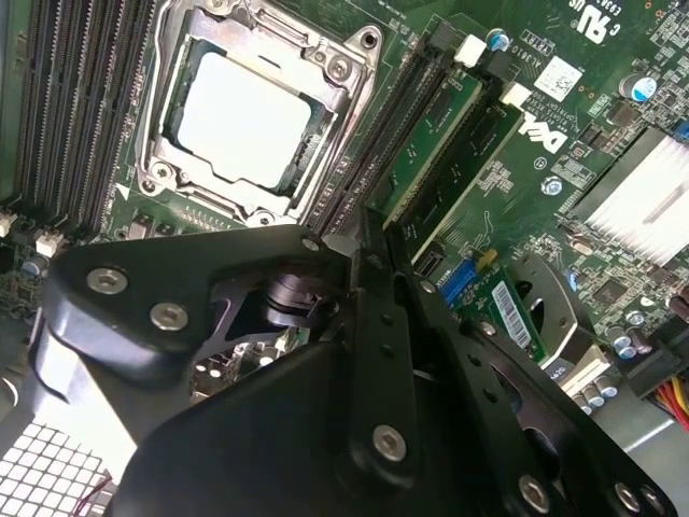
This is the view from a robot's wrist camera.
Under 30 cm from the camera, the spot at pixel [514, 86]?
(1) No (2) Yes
(2)

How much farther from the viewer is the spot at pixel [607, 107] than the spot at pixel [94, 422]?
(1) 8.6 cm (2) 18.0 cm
(1)

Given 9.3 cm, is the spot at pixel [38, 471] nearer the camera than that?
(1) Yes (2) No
(2)

